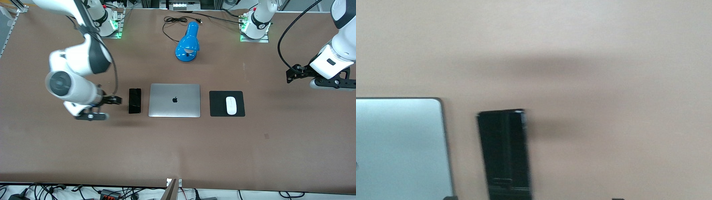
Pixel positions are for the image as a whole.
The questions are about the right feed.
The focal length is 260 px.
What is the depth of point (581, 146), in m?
0.41
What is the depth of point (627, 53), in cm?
36.7
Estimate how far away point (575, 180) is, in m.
0.42
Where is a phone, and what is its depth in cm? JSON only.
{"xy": [505, 156], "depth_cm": 40.2}
